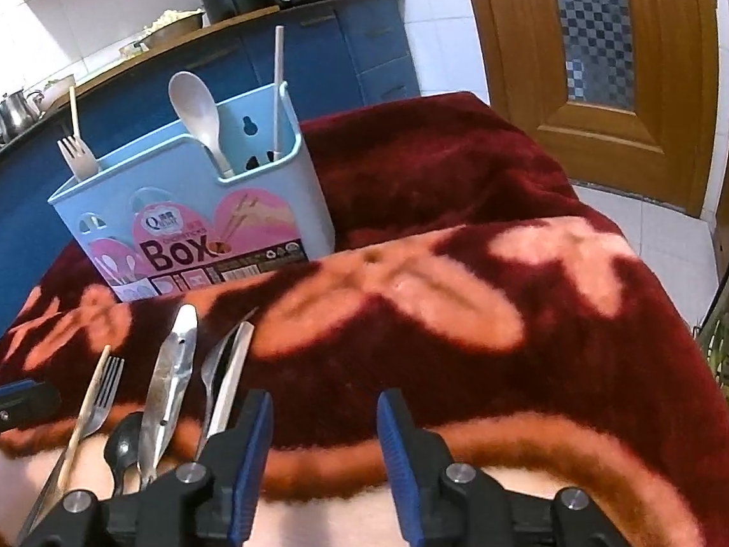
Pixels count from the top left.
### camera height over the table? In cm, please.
13.7cm

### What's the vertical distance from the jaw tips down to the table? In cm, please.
2.8cm

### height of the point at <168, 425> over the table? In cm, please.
0.0cm

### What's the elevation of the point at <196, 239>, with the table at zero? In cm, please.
3.4cm

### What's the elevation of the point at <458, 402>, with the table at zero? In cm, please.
0.0cm

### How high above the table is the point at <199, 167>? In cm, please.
7.9cm

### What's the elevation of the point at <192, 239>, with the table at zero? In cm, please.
3.5cm

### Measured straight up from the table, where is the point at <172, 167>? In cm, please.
8.5cm

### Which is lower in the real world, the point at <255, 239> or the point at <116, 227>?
the point at <255, 239>

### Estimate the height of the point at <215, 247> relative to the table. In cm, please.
2.4cm

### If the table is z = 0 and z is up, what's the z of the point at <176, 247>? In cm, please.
3.3cm

